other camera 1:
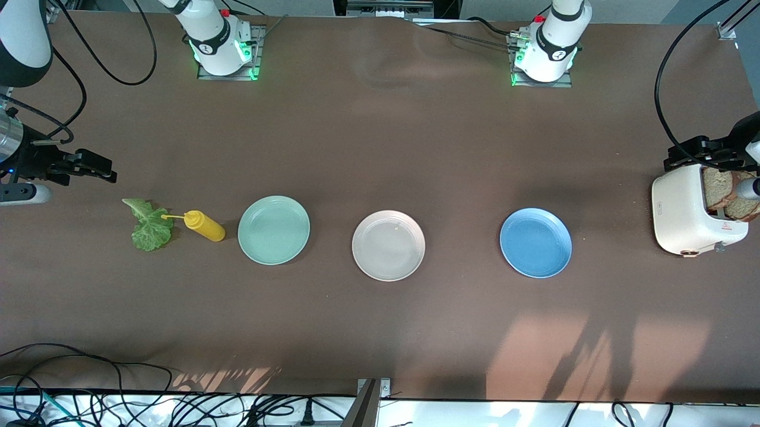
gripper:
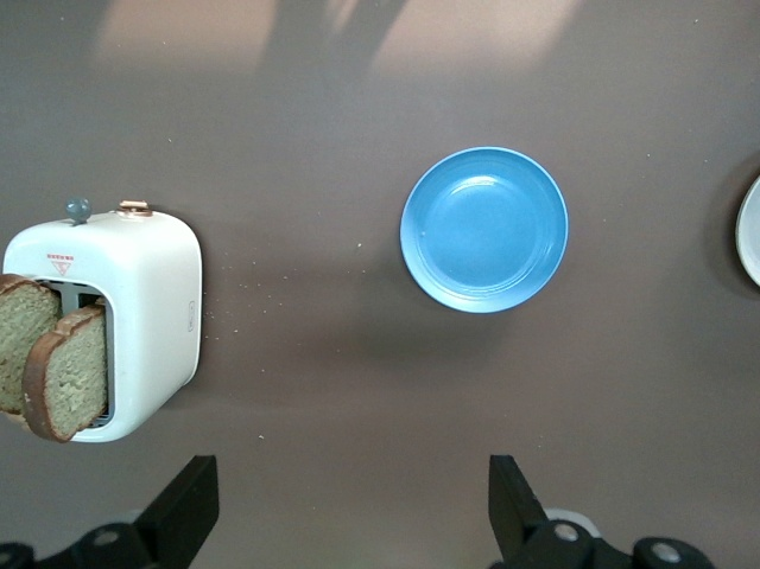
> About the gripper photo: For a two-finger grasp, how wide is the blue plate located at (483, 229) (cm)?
19.8
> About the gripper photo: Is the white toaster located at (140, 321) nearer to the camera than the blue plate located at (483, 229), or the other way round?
white toaster
